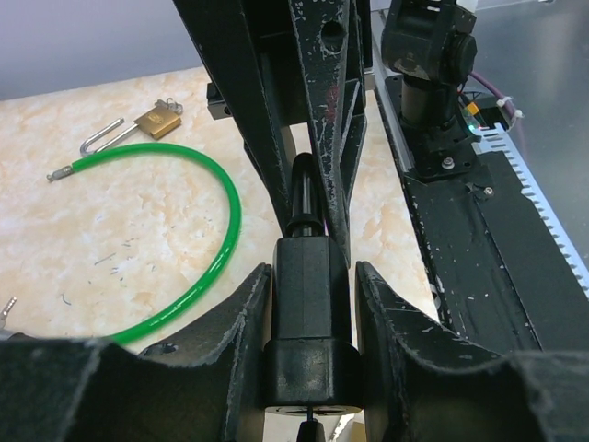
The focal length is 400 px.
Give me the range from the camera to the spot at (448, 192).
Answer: 41.0 cm.
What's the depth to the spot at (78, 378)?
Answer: 3.3 cm.
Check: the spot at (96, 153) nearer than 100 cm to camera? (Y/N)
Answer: Y.
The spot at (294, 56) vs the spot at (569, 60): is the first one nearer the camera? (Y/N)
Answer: Y.
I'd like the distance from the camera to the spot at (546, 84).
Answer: 48.9 cm.
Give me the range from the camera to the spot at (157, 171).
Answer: 51.7 cm.
